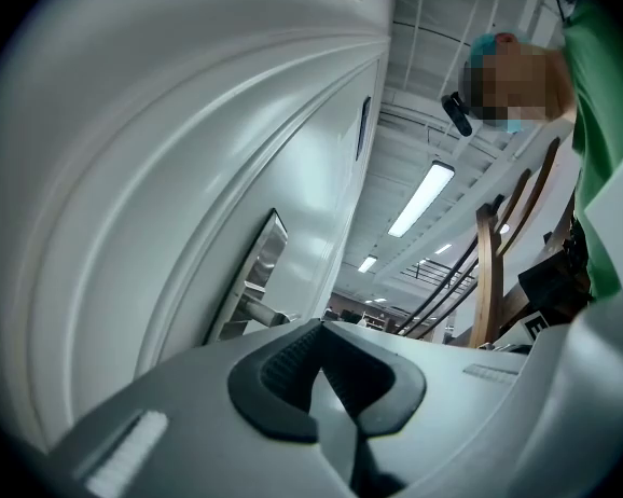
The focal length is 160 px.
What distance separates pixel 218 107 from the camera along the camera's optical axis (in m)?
0.075

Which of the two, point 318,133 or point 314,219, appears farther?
point 314,219

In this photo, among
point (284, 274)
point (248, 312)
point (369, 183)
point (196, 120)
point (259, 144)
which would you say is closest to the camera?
point (196, 120)

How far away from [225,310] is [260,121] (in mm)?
204

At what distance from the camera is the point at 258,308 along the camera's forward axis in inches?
7.58

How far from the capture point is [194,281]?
0.130m

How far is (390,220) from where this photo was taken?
232.5cm

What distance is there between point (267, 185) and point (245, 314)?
0.164 meters

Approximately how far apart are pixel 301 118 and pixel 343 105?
213 millimetres

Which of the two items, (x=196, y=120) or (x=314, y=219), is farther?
(x=314, y=219)

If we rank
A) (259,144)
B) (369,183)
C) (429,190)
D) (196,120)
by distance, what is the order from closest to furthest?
(196,120) → (259,144) → (429,190) → (369,183)

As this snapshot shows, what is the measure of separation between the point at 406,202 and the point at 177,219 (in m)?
1.839

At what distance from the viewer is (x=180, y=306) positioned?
0.402ft

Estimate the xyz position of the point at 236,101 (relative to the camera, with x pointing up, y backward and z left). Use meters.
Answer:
(0.102, -0.084, 0.054)

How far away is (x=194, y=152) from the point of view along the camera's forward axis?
3.17 inches

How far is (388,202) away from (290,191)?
2.144 m

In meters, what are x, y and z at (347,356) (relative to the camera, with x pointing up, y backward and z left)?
(-0.057, -0.076, -0.019)

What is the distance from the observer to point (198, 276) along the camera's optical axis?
0.134m

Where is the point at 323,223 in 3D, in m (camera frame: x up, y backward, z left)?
(0.088, -0.555, -0.043)

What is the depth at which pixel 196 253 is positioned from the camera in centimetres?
12.2

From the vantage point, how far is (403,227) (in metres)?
1.824

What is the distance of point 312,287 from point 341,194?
17.52 inches

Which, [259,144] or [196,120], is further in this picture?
[259,144]
